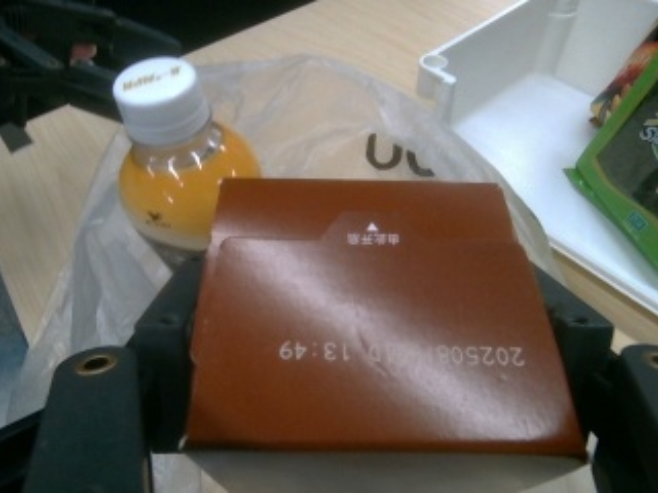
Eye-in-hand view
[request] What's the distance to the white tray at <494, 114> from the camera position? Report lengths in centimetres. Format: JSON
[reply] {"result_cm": 39.3}
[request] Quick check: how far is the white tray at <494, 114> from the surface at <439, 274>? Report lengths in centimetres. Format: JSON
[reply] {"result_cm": 35.9}
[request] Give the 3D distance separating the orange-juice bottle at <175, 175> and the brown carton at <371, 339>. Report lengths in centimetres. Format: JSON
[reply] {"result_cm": 12.2}
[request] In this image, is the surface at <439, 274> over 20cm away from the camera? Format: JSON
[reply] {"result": false}
